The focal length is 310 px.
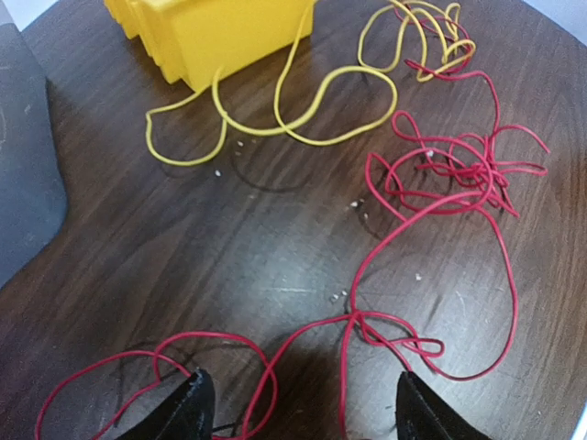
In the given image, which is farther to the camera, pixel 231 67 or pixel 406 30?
pixel 406 30

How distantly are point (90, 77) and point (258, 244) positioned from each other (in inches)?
8.25

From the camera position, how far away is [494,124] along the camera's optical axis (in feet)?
0.59

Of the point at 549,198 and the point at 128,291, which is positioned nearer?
the point at 128,291

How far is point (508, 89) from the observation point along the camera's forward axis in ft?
0.64

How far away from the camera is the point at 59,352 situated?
0.420 feet

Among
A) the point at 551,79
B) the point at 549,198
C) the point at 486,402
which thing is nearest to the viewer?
the point at 486,402

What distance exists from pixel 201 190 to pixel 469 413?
0.606 ft

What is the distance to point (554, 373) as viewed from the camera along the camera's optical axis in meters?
0.13

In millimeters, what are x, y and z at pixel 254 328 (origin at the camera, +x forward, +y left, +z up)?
(137, 22, -46)

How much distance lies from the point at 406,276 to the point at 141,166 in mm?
161

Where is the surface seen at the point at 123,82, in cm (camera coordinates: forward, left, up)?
(19.0, 13.5, 11.1)

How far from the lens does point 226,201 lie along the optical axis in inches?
6.23

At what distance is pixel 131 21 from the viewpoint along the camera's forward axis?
0.591 ft

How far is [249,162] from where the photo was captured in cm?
16.6

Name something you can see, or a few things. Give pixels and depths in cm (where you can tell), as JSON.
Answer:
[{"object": "yellow bin", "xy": [219, 32], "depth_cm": 15.0}, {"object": "grey bin", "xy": [23, 182]}]

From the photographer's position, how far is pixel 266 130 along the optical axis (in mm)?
171

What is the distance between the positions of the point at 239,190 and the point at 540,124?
0.23 m
